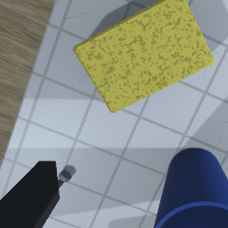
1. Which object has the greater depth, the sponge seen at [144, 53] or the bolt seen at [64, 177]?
the bolt
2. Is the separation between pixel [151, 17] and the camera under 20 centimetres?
no
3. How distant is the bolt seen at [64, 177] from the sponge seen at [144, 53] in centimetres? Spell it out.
fifteen centimetres
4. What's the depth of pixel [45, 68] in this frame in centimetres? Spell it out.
thirty-two centimetres
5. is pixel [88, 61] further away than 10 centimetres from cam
yes
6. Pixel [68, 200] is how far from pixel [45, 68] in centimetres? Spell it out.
fourteen centimetres
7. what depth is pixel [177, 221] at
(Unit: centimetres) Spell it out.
twenty-nine centimetres
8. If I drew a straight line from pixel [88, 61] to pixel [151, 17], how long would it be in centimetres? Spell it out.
six centimetres
